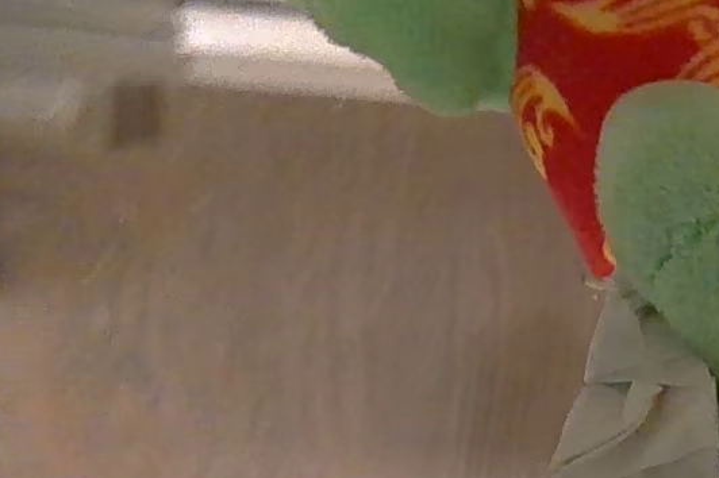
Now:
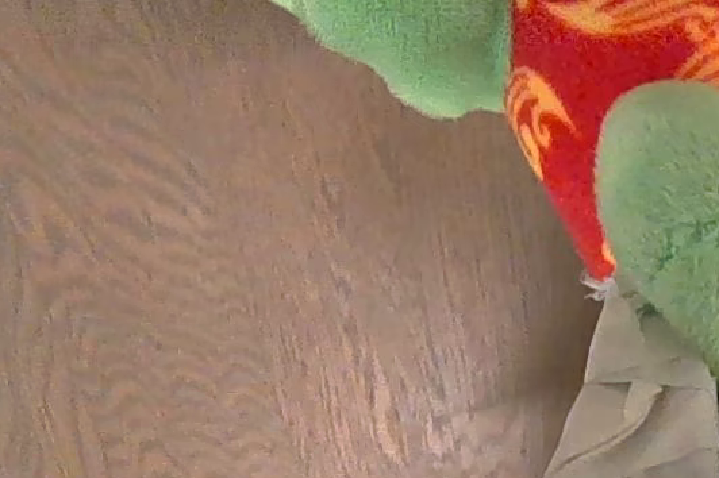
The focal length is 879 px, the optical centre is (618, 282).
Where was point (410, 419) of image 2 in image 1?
out of view
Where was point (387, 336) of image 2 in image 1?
out of view
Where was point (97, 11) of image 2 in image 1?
[140, 400]
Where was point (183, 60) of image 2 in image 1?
[224, 474]
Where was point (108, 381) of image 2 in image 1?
out of view
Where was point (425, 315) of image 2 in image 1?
out of view
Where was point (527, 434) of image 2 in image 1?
out of view
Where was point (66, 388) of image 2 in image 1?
out of view
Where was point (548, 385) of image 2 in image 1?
out of view
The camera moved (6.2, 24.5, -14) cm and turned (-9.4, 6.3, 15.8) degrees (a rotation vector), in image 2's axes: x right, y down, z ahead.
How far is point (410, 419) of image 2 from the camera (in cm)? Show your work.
Match in image 1: out of view, so can't triangulate
Estimated depth ≈ 72.6 cm
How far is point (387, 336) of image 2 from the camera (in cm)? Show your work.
Match in image 1: out of view, so can't triangulate
Estimated depth ≈ 70.0 cm
